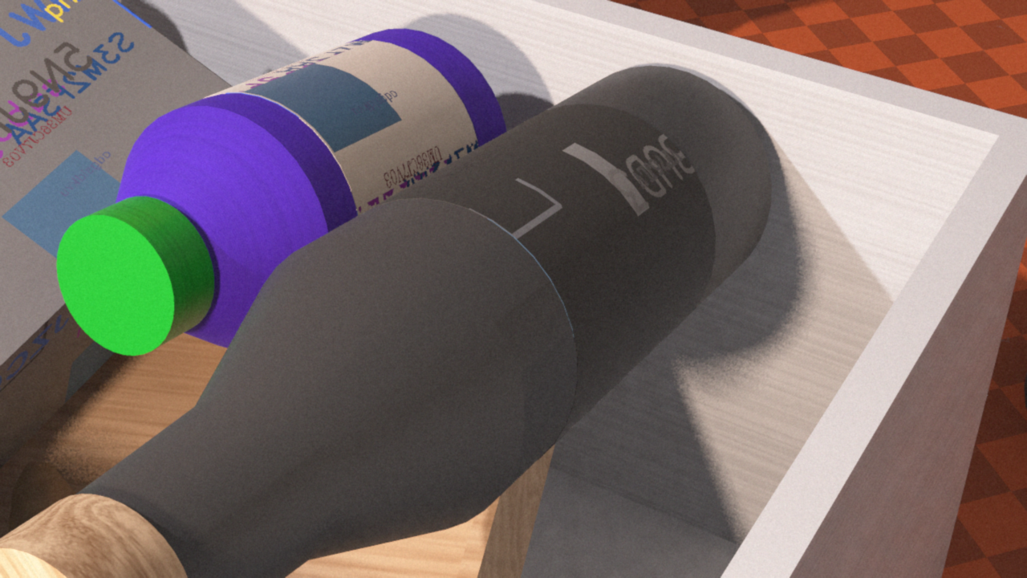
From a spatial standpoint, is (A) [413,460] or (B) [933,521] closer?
(A) [413,460]

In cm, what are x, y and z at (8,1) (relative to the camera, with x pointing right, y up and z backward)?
(-13.0, 7.4, -42.2)

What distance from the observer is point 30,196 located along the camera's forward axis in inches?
15.60

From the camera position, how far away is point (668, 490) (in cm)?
50.3

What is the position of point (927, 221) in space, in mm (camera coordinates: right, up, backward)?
(101, 17, -399)

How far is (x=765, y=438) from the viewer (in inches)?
18.47

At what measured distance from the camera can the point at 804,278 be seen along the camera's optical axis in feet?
1.41

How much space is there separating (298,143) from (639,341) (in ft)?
0.27

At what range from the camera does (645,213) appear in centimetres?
34.5

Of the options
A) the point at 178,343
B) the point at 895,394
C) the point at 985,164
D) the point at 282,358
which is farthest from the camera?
the point at 178,343

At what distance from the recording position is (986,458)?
21.01 inches

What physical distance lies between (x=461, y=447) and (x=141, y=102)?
6.98 inches

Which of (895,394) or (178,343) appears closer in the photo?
(895,394)

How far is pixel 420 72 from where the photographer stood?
39.2 cm

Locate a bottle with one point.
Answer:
(432, 343)

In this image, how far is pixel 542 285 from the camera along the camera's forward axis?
12.02 inches

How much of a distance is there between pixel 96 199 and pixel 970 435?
232mm

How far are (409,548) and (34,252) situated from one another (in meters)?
0.12
